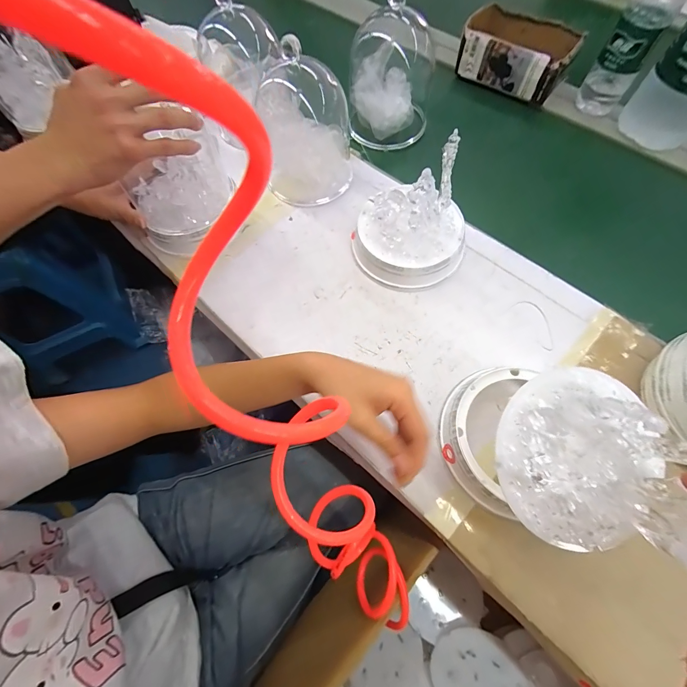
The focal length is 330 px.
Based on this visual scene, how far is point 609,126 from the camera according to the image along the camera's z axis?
54.5cm

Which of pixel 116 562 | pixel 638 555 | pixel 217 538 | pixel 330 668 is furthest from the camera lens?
pixel 217 538

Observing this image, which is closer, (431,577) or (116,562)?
(116,562)

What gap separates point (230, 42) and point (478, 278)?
19.38 inches

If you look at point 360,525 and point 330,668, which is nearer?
point 360,525

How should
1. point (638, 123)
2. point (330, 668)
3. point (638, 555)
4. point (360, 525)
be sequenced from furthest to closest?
point (638, 123) > point (330, 668) > point (638, 555) > point (360, 525)

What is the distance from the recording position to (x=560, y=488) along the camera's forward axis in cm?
24.0

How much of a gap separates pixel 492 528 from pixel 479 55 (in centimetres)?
72.0

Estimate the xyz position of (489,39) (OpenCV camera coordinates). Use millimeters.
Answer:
(238, -493, 541)

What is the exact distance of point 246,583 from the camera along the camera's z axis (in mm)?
468

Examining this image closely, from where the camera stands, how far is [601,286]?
0.658m

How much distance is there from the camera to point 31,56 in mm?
514

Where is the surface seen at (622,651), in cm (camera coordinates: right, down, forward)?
(23.5, 26.0, 28.1)

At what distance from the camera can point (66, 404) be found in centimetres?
28.4

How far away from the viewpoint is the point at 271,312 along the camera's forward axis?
1.433 ft

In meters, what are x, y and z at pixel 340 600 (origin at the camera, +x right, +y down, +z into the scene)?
(-0.004, 0.342, 0.444)

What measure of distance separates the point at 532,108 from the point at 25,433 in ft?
2.607

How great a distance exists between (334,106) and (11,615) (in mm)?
561

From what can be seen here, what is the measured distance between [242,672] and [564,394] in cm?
50.2

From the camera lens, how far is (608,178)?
57.5cm

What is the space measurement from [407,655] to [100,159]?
2.515ft

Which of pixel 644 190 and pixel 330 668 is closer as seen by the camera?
pixel 330 668

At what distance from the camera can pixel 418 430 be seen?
0.854 ft
